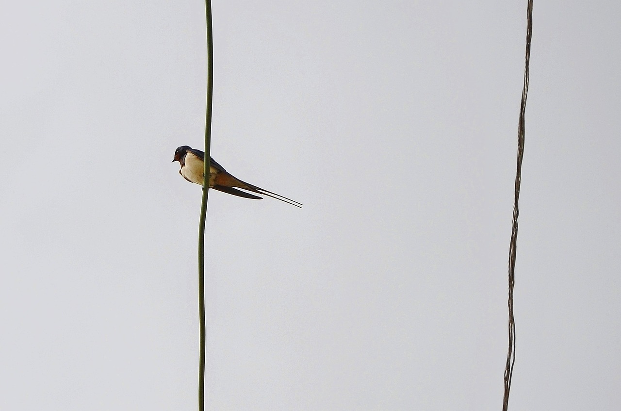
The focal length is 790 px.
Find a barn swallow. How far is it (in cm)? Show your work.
Pixel: (219, 176)
Edge pixels: (175, 156), (301, 207)
Apparent size = sqrt((301 - 175)^2 + (207 - 156)^2) = 136 px
True size: about 17.0 cm
Depth = focal length * true size / apparent size = 790 * 17.0 / 136 = 98.8 cm
